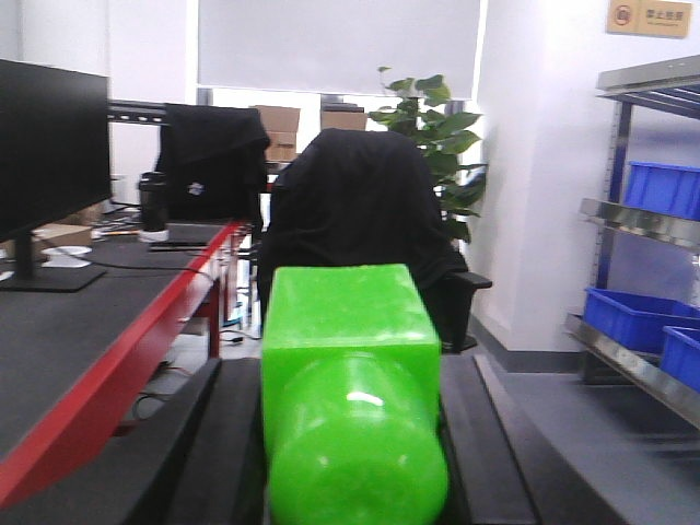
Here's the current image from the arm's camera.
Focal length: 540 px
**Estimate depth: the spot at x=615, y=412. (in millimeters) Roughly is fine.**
2304

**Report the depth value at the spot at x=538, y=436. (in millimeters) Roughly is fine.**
95

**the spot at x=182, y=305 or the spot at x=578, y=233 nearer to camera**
spot at x=182, y=305

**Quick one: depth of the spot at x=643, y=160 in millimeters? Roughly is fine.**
2493

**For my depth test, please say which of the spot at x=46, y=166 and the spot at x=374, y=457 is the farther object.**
spot at x=46, y=166

